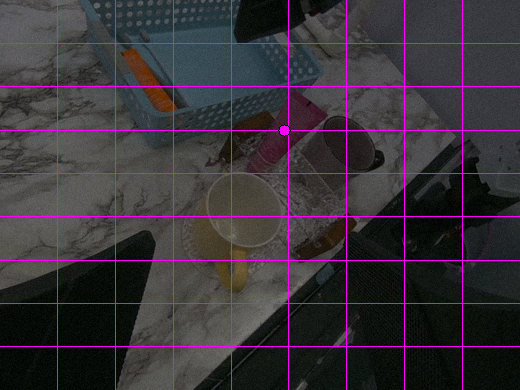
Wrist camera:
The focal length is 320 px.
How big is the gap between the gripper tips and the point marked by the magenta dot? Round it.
approx. 0.24 meters
